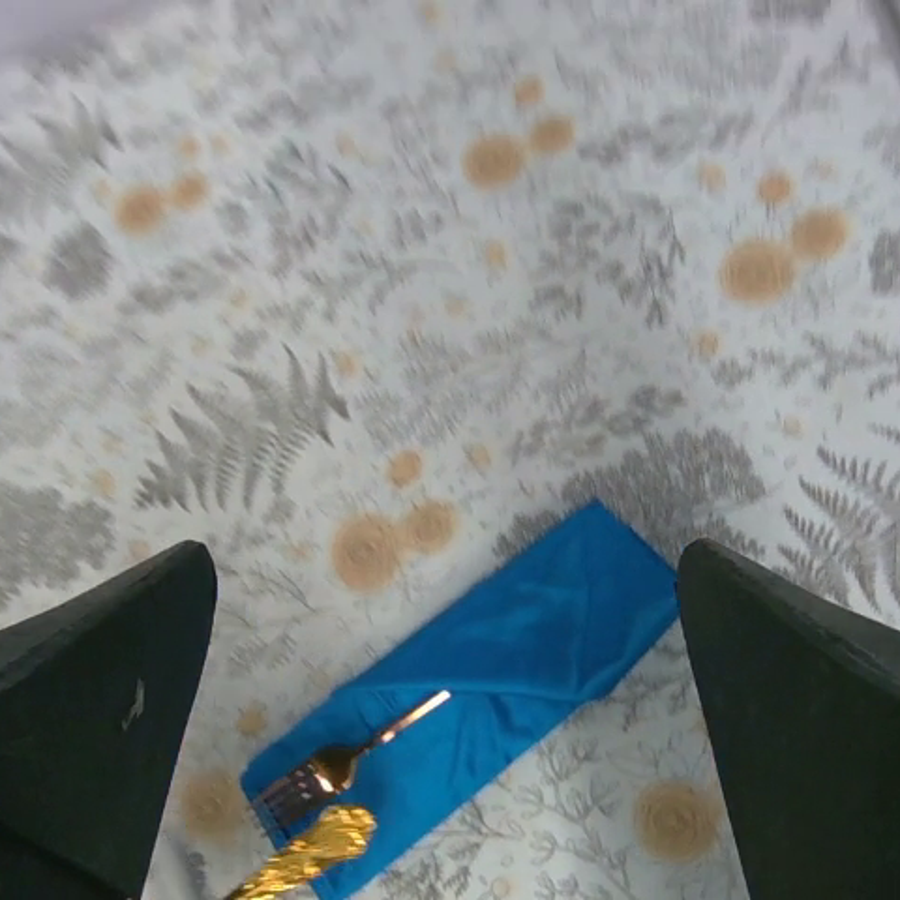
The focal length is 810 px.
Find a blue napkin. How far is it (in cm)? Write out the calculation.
Location: (531, 647)
Edge pixels: (417, 632), (514, 756)
Size in the image = sqrt((514 - 417)^2 + (756 - 632)^2) = 157 px
Real size ≈ 8.2 cm
Distance from the camera = focal length * real size / size in the image = 810 * 8.2 / 157 = 42.3 cm
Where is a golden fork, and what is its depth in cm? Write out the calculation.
Location: (304, 788)
Edge pixels: (264, 815), (448, 692)
Size in the image = sqrt((448 - 264)^2 + (815 - 692)^2) = 221 px
Real size ≈ 12.0 cm
Distance from the camera = focal length * real size / size in the image = 810 * 12.0 / 221 = 44.0 cm
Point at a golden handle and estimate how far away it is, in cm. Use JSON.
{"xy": [332, 842], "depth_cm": 38.9}
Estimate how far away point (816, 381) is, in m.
0.444
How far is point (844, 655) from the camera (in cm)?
8.9
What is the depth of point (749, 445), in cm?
44.4
